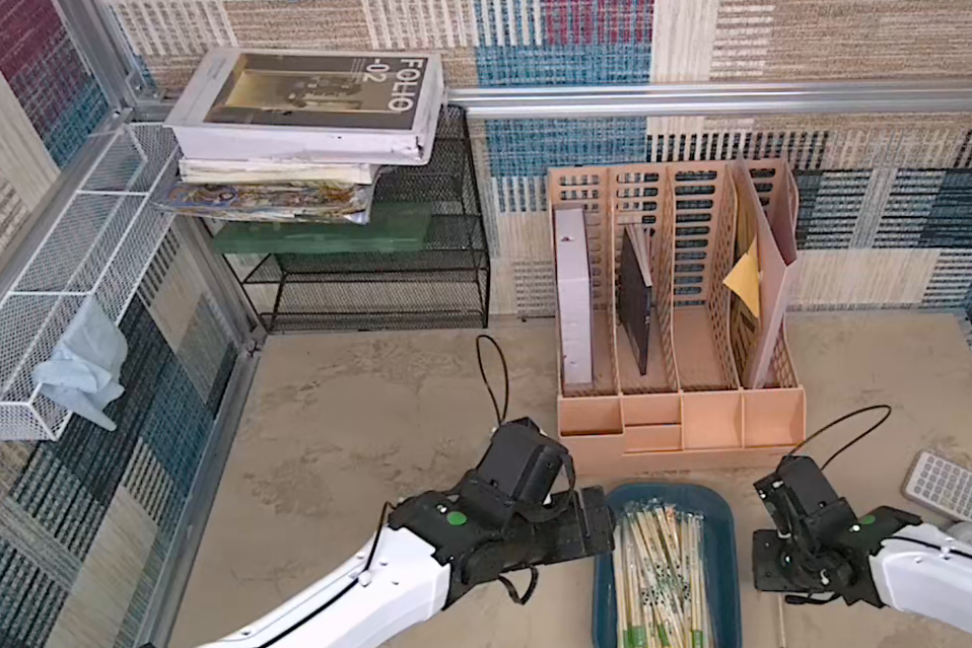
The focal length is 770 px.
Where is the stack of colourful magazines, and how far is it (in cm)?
(258, 194), 84.0 cm
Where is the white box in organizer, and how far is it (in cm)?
(572, 266), 100.6 cm
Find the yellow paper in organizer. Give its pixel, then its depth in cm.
(744, 279), 90.8 cm
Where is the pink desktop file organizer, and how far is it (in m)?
(676, 317), 1.247 m
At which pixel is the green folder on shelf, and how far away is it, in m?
(390, 227), 1.025 m
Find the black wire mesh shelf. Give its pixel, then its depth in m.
(434, 286), 1.227 m
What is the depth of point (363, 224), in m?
0.836
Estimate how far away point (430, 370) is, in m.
1.182
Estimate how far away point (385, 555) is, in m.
0.556
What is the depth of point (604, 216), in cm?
111.8
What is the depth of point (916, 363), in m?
1.171
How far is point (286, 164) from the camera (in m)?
0.837
